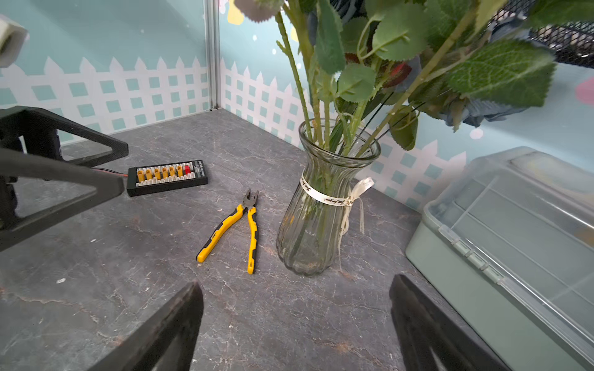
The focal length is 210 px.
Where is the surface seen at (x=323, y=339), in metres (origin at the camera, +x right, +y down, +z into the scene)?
(0.041, 0.199, 0.277)

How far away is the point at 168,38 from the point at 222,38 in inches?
6.92

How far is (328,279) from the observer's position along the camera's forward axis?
34.3 centimetres

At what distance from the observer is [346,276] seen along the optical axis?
0.353 metres

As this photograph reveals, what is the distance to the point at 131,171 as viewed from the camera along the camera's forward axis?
426 mm

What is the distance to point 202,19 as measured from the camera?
688mm

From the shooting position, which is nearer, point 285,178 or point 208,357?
point 208,357

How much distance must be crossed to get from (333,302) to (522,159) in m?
0.329

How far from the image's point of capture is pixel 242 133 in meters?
0.679

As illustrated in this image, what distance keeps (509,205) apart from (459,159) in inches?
9.75

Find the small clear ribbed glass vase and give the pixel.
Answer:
(317,218)

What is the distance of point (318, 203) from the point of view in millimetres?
262

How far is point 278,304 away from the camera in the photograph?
11.83 inches

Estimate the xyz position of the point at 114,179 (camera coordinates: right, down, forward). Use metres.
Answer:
(-0.147, 0.000, 0.172)

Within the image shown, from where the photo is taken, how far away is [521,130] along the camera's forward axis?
0.404 meters

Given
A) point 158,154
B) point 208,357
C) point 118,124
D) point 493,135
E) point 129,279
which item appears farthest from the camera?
point 118,124

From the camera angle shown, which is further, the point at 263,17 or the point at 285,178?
the point at 285,178

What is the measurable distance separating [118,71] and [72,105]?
138 mm
